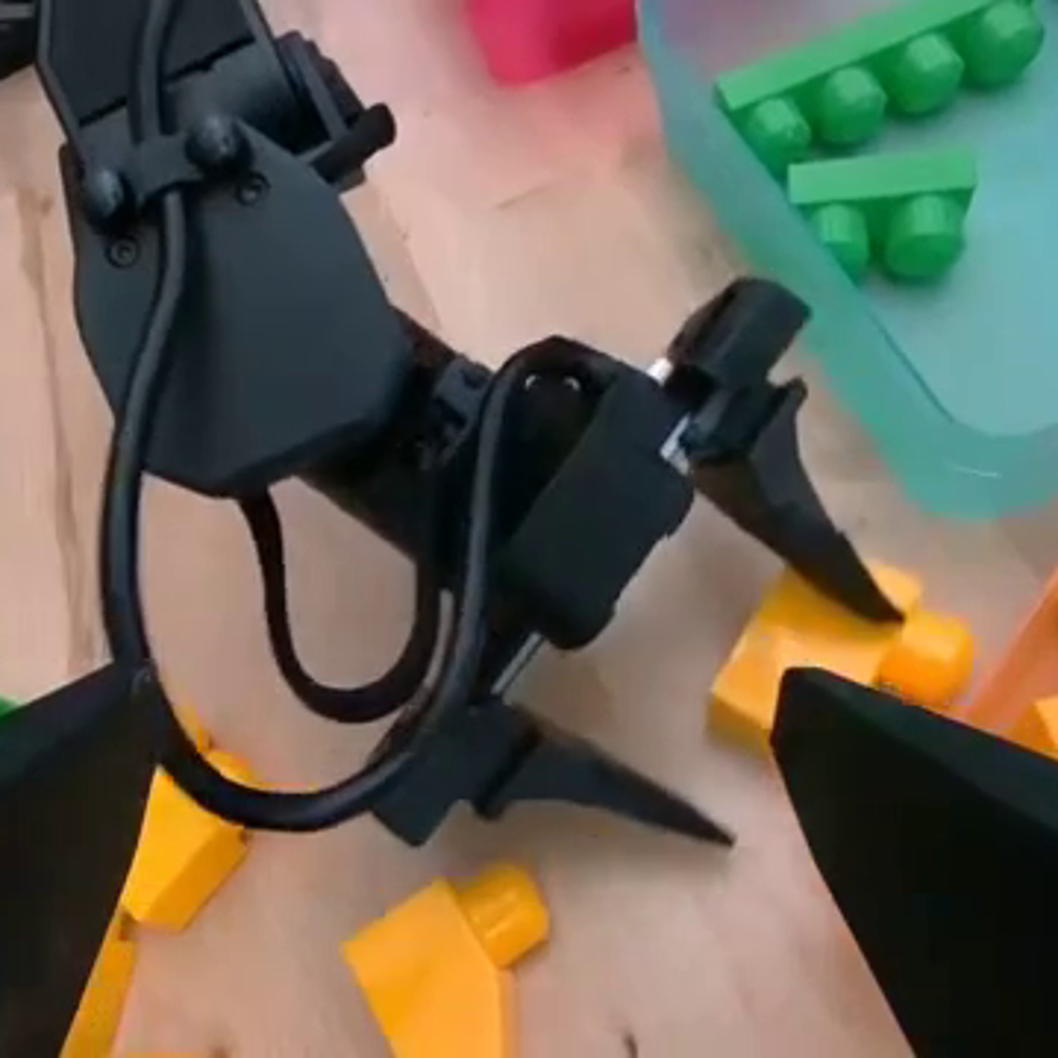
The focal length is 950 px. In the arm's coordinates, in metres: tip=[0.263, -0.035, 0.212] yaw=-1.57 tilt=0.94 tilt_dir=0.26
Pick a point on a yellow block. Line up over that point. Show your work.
Yellow block: pixel (192, 847)
Where the gripper would land: (663, 940)
Gap right in the image ≈ -0.145 m
Gap up in the image ≈ 0.031 m
Image right, in the arm's axes = (cos(yaw), sin(yaw)) = (cos(-1.57), sin(-1.57)) = (0.001, -1.000)
Image up, in the arm's axes = (-sin(yaw), cos(yaw)) = (1.000, 0.001)
Move = gap right × image right + gap up × image up = -0.145 × (0.001, -1.000) + 0.031 × (1.000, 0.001) = (0.031, 0.145) m
Target = tip + move = (0.263, -0.035) + (0.031, 0.145) = (0.294, 0.110) m
Length of the move = √(0.031² + 0.145²) = 0.148 m
Lined up before the move (within 0.02 m)? 0.148 ≥ 0.02, so no
